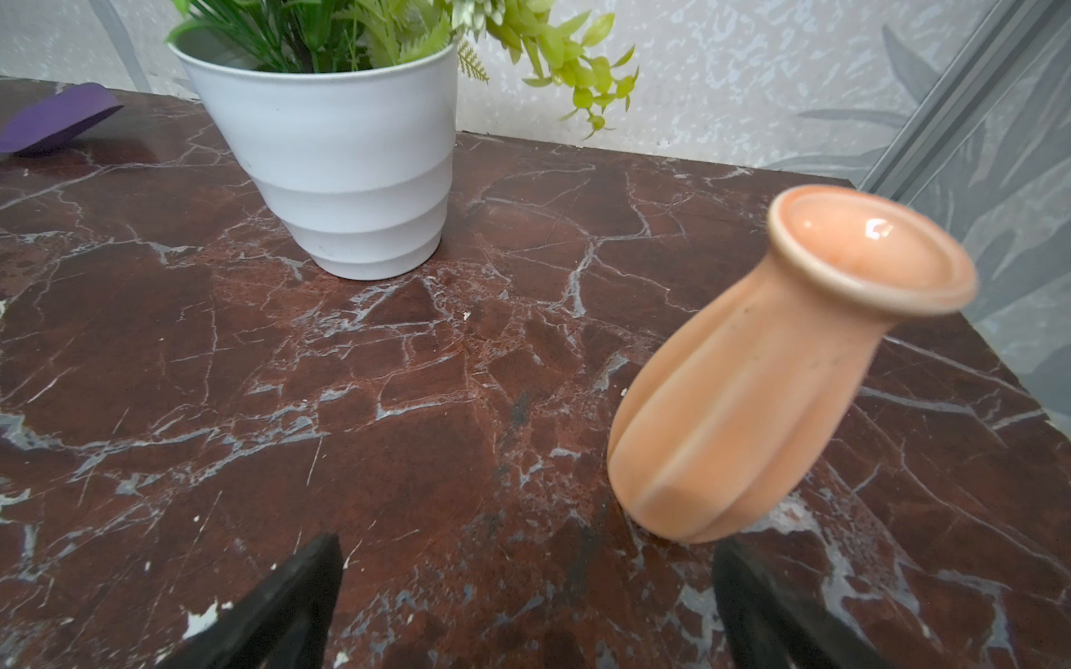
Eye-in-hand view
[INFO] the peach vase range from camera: 9.1 cm
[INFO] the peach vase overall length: 12.3 cm
